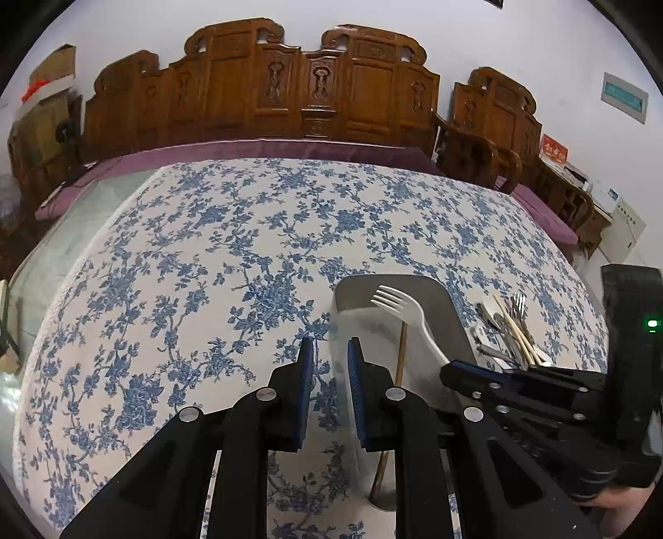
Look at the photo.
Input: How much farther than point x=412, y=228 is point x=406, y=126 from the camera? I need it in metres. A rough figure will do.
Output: ~0.65 meters.
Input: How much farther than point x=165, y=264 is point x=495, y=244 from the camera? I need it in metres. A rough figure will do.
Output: ~0.13 meters.
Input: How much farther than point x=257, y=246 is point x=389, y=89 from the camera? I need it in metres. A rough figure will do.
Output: ~0.62 meters.
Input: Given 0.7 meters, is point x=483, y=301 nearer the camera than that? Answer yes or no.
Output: Yes.
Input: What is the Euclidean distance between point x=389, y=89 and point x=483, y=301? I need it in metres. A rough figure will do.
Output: ~1.17 meters.
